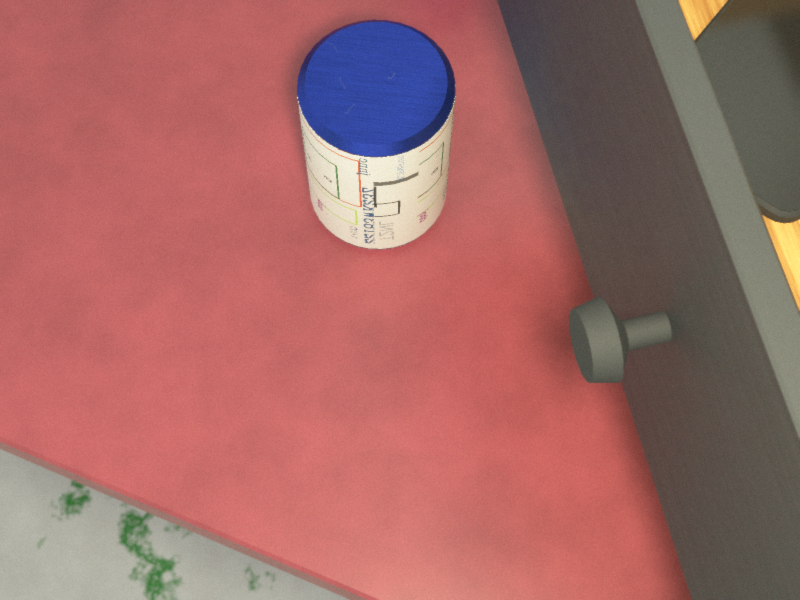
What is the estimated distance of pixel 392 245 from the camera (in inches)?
25.73

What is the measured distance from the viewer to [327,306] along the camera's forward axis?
0.648 meters

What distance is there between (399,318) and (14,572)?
0.986m

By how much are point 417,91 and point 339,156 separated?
4.7cm

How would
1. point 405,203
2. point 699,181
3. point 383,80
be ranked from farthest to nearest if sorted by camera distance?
point 405,203 → point 383,80 → point 699,181

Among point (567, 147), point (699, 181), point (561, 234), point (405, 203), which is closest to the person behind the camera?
point (699, 181)

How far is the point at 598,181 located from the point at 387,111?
0.530ft

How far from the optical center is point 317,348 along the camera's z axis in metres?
0.640

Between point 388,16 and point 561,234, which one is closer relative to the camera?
point 561,234

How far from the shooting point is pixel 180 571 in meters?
1.464

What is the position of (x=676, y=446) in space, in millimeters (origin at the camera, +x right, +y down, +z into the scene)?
(91, 48, 408)

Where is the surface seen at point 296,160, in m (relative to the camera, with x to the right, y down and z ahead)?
(-0.057, -0.077, 0.681)

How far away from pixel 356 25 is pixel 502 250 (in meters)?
0.149

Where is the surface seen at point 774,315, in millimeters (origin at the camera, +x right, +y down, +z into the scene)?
(95, 4, 315)

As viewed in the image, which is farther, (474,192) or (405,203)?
(474,192)

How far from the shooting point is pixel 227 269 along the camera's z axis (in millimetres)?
656

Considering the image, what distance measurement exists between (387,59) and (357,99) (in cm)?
2.6

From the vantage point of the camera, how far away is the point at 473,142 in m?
0.686

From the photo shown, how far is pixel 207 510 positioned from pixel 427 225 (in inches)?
7.31

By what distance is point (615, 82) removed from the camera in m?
0.387

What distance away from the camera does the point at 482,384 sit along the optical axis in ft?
2.076

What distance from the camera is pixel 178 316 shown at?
646mm
